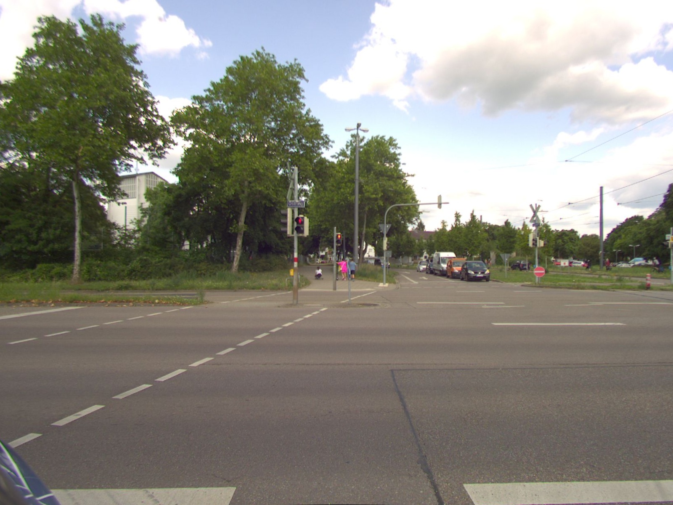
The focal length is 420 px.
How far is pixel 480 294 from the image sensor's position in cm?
1916

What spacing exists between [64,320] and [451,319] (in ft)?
30.2

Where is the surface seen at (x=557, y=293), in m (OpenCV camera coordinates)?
(10.45, 1.89, 19.68)

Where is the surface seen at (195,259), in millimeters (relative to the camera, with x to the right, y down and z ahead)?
(-10267, 498, 30768)

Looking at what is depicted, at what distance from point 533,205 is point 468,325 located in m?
21.5

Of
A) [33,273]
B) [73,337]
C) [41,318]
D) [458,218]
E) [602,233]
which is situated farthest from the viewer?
[602,233]

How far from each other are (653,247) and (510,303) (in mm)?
74963

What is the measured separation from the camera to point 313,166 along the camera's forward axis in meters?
28.6

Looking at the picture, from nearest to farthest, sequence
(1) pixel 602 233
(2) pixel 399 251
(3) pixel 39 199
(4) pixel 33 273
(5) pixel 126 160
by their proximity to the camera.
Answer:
(5) pixel 126 160 → (4) pixel 33 273 → (3) pixel 39 199 → (1) pixel 602 233 → (2) pixel 399 251

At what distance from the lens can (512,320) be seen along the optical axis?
9887mm

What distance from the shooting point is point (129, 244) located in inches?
1297

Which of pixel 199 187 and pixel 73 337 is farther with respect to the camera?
pixel 199 187

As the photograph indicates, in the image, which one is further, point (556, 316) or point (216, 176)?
point (216, 176)

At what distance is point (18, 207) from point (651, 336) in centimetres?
3383

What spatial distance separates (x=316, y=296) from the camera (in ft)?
59.1

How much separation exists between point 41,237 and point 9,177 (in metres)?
4.04

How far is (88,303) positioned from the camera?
517 inches

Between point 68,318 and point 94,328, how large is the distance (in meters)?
2.13

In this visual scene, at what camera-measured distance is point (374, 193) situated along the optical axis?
3673cm

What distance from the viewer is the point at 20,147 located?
23140 millimetres

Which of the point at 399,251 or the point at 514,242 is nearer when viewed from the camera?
the point at 514,242

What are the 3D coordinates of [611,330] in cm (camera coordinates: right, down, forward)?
(553, 152, 833)

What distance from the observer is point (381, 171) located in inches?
1474
